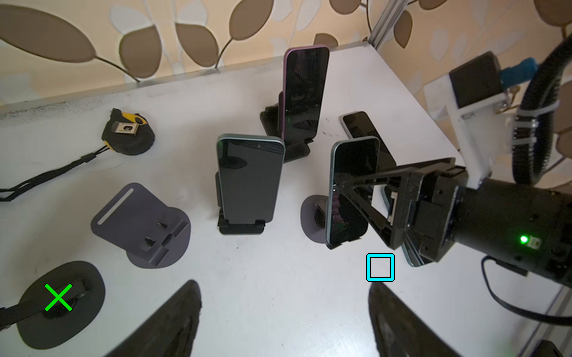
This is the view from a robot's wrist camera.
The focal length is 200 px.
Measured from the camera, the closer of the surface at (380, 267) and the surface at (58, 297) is the surface at (58, 297).
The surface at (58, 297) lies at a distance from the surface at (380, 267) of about 43.9 cm.
